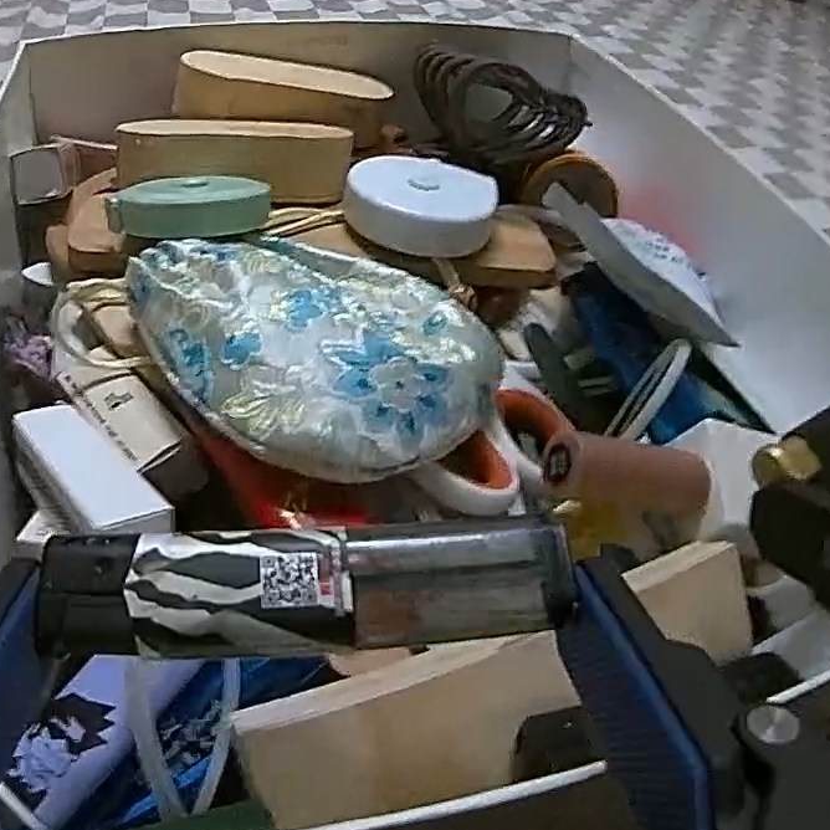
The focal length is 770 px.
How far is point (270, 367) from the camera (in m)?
0.176
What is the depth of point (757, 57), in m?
0.716
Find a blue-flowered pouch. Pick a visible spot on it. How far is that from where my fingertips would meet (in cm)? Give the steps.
Where the fingertips would meet: at (299, 570), depth ≈ 13.1 cm
Blue-flowered pouch: at (341, 365), depth ≈ 17.7 cm
Forward = object depth − fingertip depth = 17.7 − 13.1 = 4.6 cm
Right of the fingertips ≈ 0.9 cm
Down from the fingertips ≈ -3.6 cm
Straight-line distance = √(forward² + right² + down²) = √(4.6² + 0.9² + (-3.6)²) = 5.9 cm
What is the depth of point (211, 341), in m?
0.182
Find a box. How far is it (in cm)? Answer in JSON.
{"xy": [809, 321], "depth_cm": 21.7}
